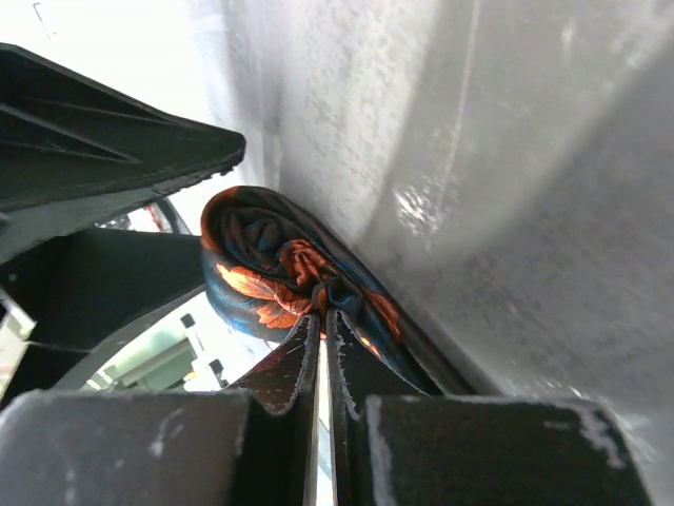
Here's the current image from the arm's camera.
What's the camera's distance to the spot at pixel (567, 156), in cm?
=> 6.2 centimetres.
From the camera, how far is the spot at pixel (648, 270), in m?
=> It's roughly 0.061 metres from the lens.
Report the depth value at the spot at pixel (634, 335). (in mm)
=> About 68 millimetres.
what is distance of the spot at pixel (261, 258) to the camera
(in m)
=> I'd say 0.139 metres.
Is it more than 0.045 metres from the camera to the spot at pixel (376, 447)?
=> no
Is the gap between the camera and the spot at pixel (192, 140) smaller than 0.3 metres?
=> yes
